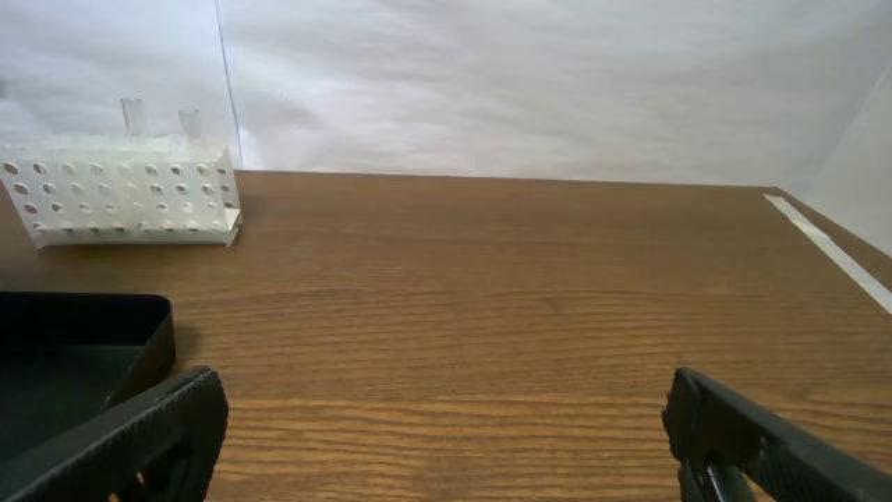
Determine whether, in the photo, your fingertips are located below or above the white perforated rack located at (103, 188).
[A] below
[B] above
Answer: A
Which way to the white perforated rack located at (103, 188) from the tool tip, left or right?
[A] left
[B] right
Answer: A
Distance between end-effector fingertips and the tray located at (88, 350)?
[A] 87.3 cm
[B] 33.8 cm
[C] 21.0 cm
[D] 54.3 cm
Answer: B
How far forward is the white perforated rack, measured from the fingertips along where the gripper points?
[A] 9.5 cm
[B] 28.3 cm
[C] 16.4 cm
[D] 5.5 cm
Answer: B
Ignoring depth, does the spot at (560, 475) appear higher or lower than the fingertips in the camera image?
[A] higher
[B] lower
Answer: B
